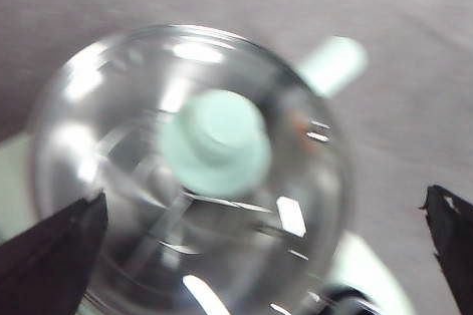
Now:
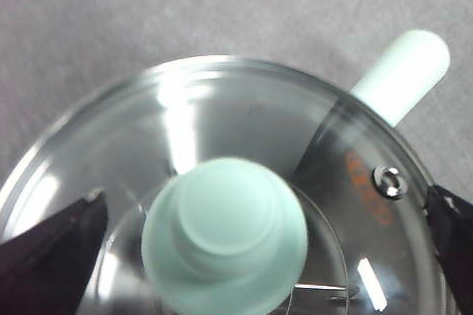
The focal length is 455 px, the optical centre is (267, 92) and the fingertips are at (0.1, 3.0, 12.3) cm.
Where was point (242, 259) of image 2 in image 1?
[237, 152]
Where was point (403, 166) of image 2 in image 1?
[330, 125]
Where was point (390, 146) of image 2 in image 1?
[321, 111]
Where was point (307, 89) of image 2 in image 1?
[266, 64]
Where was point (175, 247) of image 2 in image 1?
[189, 143]
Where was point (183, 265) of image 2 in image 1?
[190, 156]
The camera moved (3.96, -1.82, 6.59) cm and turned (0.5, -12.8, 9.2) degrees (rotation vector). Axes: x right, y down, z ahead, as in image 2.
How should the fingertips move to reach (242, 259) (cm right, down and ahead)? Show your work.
Same point in image 1: (237, 152)
Lens distortion: small
Without the rotation = (237, 152) rotated by (-0.5, 12.8, -9.2) degrees = (349, 153)
Shift in x = 349 - 242 = 107 px
Pixels from centre = 349 - 267 = 82 px
Depth = (focal length · move right - pixels from centre · move ahead) / shift = (455 · 3.96 - 82 · 6.59) / 107 = (1801.8 - 540.38) / 107 = 1261.42 / 107 = 11.8 cm
Right of the camera = (x - centre x) · depth / focal length = (242 - 267) · 11.8 / 455 = -0.6 cm
Down from the camera = (y - centre y) · depth / focal length = (259 - 92) · 11.8 / 455 = 4.3 cm
From the fingertips = (right, down, depth) - fingertips = (-0.6, 4.3, 11.8) - (0.1, 3.0, 12.3) = (-0.7, 1.3, -0.5) cm
Would the fingertips close on that exact spot? maybe
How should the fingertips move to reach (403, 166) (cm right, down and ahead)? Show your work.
Same point in image 1: (330, 125)
Lens distortion: small
Without the rotation = (330, 125) rotated by (-0.5, 12.8, -9.2) degrees = (444, 111)
Shift in y = 111 - 166 = -55 px
Pixels from centre = 111 - 92 = 19 px
Depth = (focal length · move down - pixels from centre · move ahead) / shift = (455 · (-1.82) - 19 · 6.59) / (-55) = (-828.1 - 125.21) / (-55) = -953.31 / (-55) = 17.3 cm
Right of the camera = (x - centre x) · depth / focal length = (403 - 267) · 17.3 / 455 = 5.2 cm
Down from the camera = (y - centre y) · depth / focal length = (166 - 92) · 17.3 / 455 = 2.8 cm
From the fingertips = (right, down, depth) - fingertips = (5.2, 2.8, 17.3) - (0.1, 3.0, 12.3) = (5.1, -0.2, 5.0) cm
Would the fingertips close on that exact spot? no
